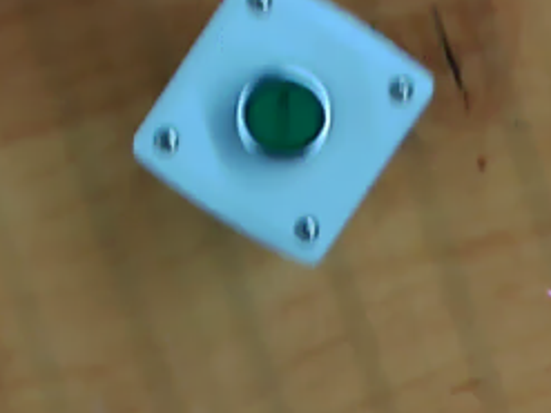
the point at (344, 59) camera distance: 0.310 m
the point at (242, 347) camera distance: 0.391 m
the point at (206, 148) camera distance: 0.310 m
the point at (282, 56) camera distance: 0.309 m
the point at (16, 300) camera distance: 0.383 m
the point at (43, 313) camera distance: 0.384 m
